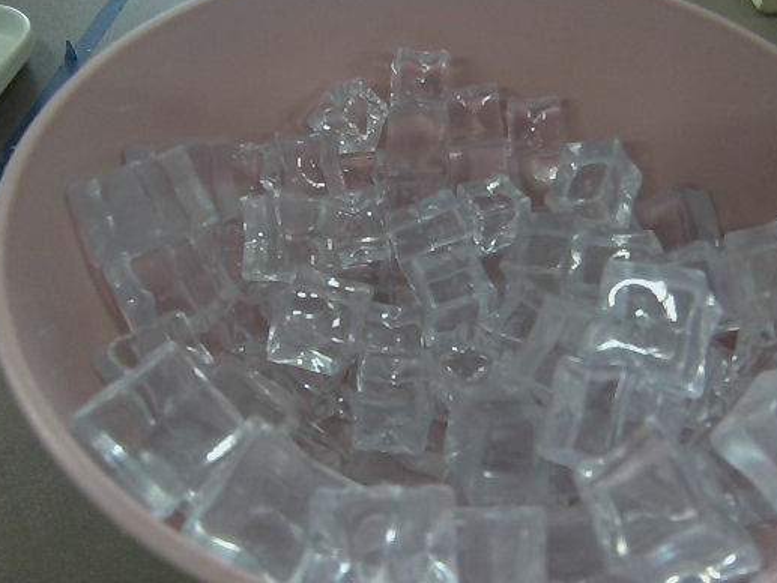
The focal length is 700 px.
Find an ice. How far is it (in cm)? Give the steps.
Location: (160, 424)
Opposite edges: (117, 380), (207, 473)
Span in pixels = sqrt((207 - 117)^2 + (473 - 380)^2) = 129 px
Physical span: about 2.5 cm
Distance from the camera = focal length * physical span / span in pixels = 700 * 2.5 / 129 = 13.6 cm
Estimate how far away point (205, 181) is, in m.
0.190
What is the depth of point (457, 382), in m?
0.180
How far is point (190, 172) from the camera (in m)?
0.186
